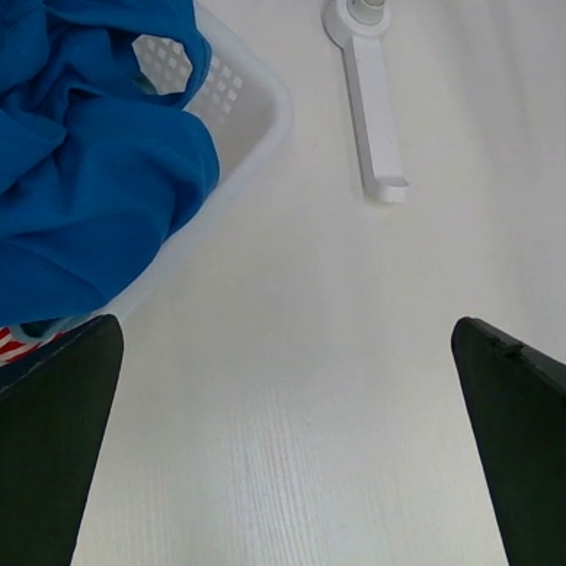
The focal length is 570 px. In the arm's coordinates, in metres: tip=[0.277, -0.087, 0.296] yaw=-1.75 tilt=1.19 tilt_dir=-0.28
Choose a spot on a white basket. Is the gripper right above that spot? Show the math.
White basket: pixel (243, 102)
Where the gripper would land: (195, 400)
Gap right in the image ≈ 0.013 m
Gap up in the image ≈ 0.199 m
Image right, in the arm's axes = (cos(yaw), sin(yaw)) = (cos(-1.75), sin(-1.75)) = (-0.178, -0.984)
Image up, in the arm's axes = (-sin(yaw), cos(yaw)) = (0.984, -0.178)
Move = gap right × image right + gap up × image up = 0.013 × (-0.178, -0.984) + 0.199 × (0.984, -0.178) = (0.194, -0.048) m
Goal = tip + move = (0.277, -0.087) + (0.194, -0.048) = (0.471, -0.135) m
Distance to move = √(0.194² + (-0.048)²) = 0.200 m
Lined up (within 0.02 m)? 0.200 ≥ 0.02, so no
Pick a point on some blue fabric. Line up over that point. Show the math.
Blue fabric: pixel (40, 178)
Where the gripper would land: (195, 400)
Gap right in the image ≈ -0.098 m
Gap up in the image ≈ 0.098 m
Image right, in the arm's axes = (cos(yaw), sin(yaw)) = (cos(-1.75), sin(-1.75)) = (-0.178, -0.984)
Image up, in the arm's axes = (-sin(yaw), cos(yaw)) = (0.984, -0.178)
Move = gap right × image right + gap up × image up = -0.098 × (-0.178, -0.984) + 0.098 × (0.984, -0.178) = (0.114, 0.079) m
Goal = tip + move = (0.277, -0.087) + (0.114, 0.079) = (0.391, -0.008) m
Distance to move = √(0.114² + 0.079²) = 0.139 m
Already lined up (within 0.02 m)? 0.139 ≥ 0.02, so no
